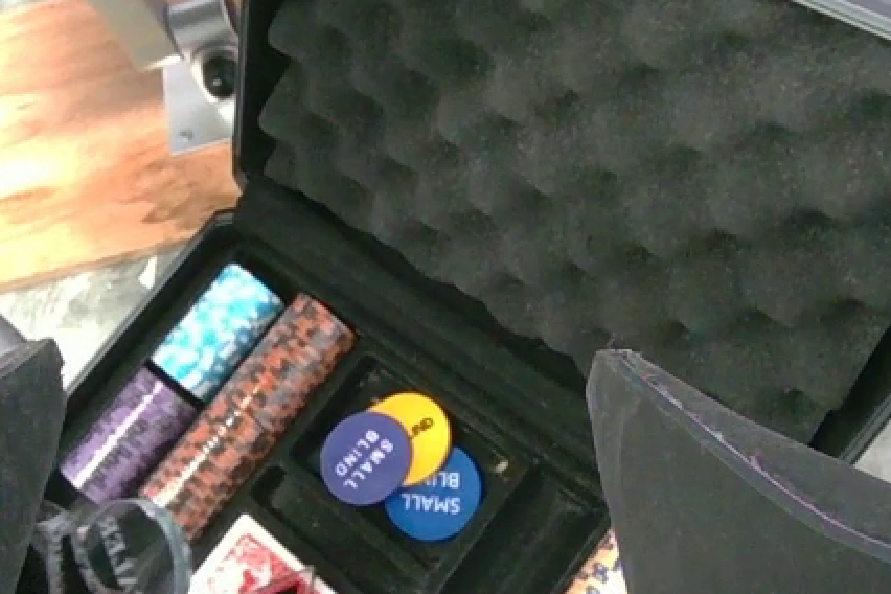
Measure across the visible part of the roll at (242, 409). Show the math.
True size ≈ 3.7 cm
Edge pixels: (220, 392), (277, 437)
Apparent size = √((277 − 220)² + (437 − 392)²) = 73 px
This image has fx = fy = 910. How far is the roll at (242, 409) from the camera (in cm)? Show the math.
Depth = focal length × true size / apparent size = 910 × 3.7 / 73 = 46.1 cm
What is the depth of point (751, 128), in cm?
31.2
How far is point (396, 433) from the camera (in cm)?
45.5
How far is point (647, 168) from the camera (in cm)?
35.0
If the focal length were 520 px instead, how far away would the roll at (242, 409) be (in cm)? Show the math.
Depth = focal length × true size / apparent size = 520 × 3.7 / 73 = 26.4 cm
